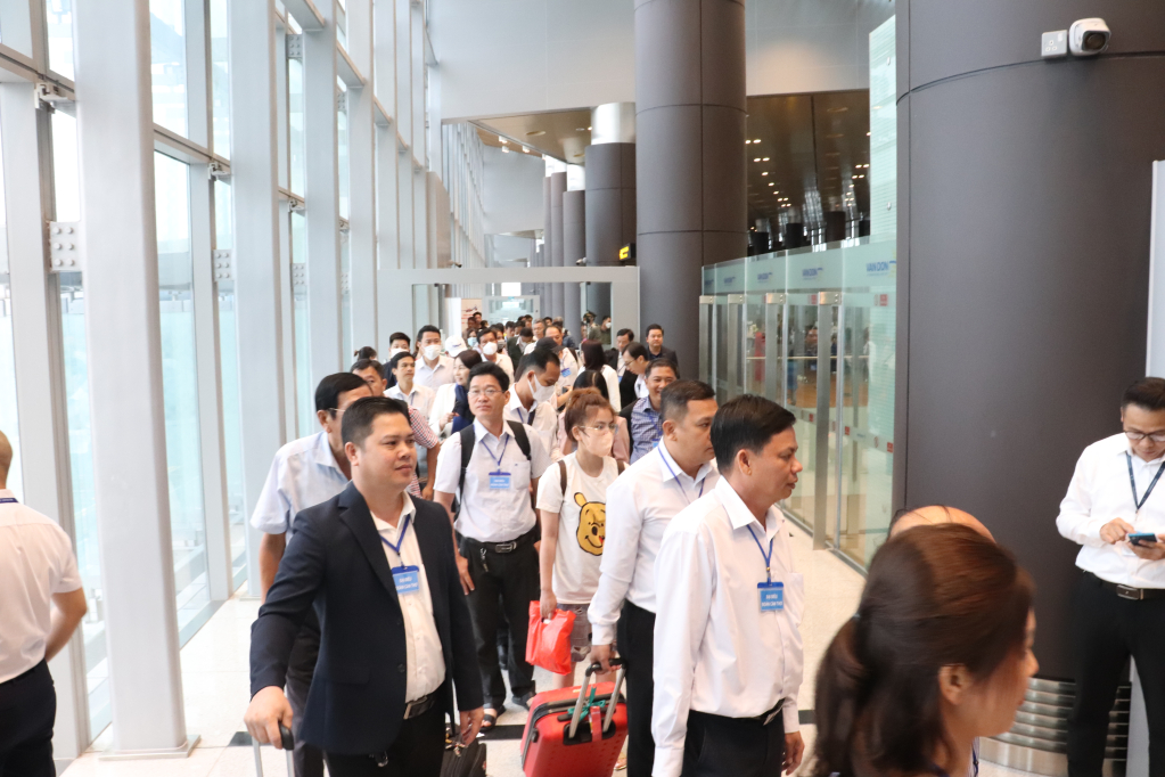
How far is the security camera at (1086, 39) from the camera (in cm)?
402.0
